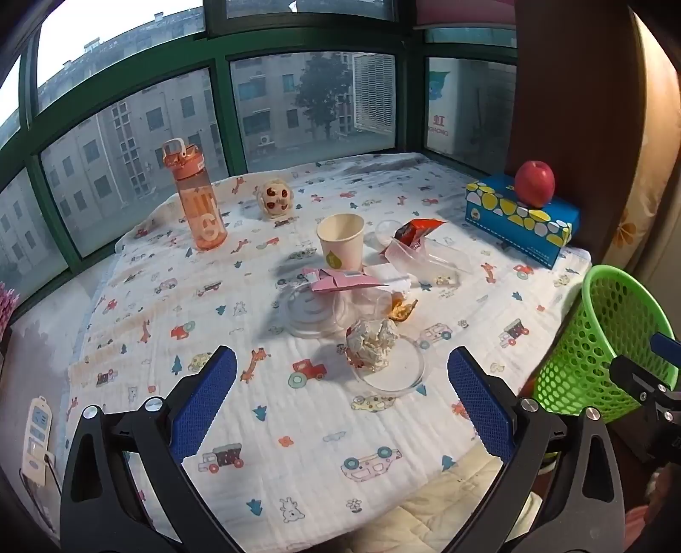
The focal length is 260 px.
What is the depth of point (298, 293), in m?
0.36
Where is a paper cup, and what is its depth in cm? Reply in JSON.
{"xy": [341, 246], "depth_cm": 34.3}
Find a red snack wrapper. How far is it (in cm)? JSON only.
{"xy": [415, 231], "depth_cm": 35.8}
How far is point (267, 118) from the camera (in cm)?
62.9
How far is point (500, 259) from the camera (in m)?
0.41
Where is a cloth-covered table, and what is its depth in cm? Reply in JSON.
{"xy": [297, 425], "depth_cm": 23.4}
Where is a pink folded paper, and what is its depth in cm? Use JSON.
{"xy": [340, 281], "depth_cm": 27.0}
